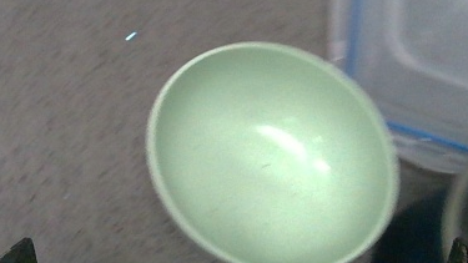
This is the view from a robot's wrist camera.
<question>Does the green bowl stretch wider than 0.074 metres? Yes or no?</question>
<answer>Yes</answer>
